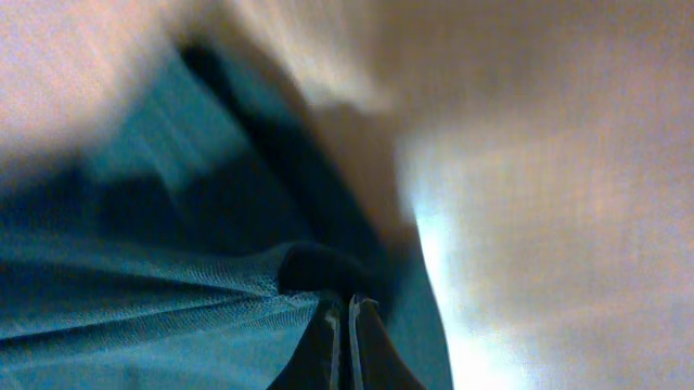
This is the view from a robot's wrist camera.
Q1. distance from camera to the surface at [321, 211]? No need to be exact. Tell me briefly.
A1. The depth is 14 centimetres.

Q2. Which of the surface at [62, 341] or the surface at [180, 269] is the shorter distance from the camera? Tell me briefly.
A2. Looks like the surface at [180, 269].

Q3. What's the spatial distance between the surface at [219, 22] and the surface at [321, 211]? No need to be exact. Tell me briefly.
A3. 8 centimetres

